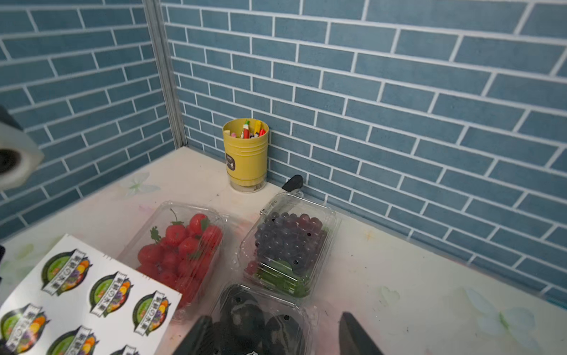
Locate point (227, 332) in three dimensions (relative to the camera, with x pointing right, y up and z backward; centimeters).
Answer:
(-7.3, -18.9, -30.3)

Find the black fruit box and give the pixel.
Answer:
(256, 335)

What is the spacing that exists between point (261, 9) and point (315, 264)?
506mm

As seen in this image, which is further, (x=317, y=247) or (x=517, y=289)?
(x=517, y=289)

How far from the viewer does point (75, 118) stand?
0.571 meters

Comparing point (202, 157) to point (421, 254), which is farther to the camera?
point (202, 157)

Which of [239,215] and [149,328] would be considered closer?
[149,328]

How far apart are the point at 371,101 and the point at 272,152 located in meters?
0.294

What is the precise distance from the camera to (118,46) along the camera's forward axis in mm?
611

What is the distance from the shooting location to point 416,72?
1.455ft

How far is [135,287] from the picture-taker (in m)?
0.172

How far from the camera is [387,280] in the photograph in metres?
0.488

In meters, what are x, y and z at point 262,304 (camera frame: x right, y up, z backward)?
(-0.032, -0.176, -0.349)

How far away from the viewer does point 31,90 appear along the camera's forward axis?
486mm

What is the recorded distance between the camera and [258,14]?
1.772ft

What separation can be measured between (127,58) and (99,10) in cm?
10.6

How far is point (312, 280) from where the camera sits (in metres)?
0.391

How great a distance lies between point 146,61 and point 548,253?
3.256 ft
